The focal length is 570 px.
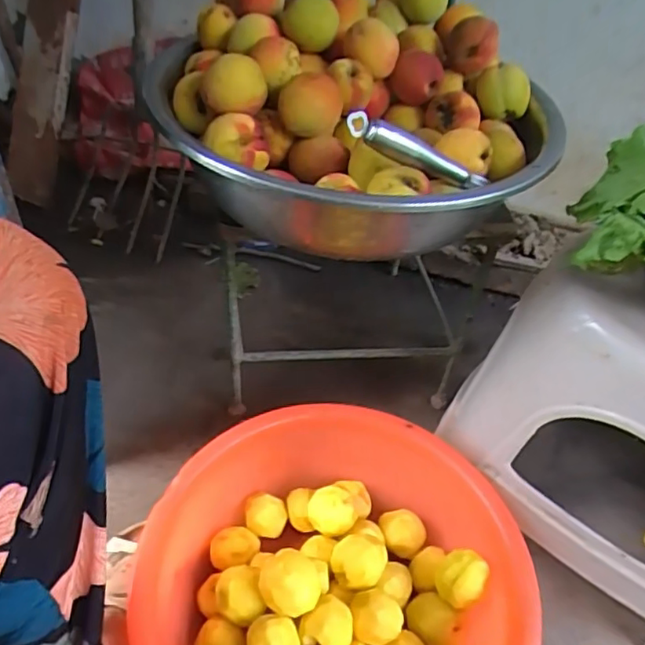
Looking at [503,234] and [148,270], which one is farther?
[148,270]

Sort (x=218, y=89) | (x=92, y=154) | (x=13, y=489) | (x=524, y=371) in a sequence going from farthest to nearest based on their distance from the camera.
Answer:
(x=92, y=154) > (x=524, y=371) > (x=218, y=89) > (x=13, y=489)

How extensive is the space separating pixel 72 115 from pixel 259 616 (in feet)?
3.18

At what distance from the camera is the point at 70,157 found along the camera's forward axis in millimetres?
1076

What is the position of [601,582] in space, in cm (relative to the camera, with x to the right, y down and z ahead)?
(28.5, 26.6, 58.5)

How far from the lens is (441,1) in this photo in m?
0.59

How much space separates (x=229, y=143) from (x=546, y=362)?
0.34 m

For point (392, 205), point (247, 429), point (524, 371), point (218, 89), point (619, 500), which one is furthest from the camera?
point (619, 500)

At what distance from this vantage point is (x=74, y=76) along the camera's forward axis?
3.448 feet

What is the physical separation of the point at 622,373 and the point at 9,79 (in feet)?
3.67

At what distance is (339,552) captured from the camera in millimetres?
577

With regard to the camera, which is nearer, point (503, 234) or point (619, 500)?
point (503, 234)

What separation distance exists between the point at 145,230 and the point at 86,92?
0.30 m

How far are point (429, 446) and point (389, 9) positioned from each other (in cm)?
47.0

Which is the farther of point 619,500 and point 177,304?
point 177,304

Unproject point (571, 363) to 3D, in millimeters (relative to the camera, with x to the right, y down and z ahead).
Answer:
(224, 37, 514)

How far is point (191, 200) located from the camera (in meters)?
1.03

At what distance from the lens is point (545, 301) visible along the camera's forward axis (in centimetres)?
54.7

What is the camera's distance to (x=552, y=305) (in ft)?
1.76

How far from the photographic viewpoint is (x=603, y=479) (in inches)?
30.11

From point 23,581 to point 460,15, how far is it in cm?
58.7

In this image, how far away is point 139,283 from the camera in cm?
93.0

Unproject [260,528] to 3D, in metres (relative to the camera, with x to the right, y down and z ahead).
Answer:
(-0.068, 0.224, 0.625)
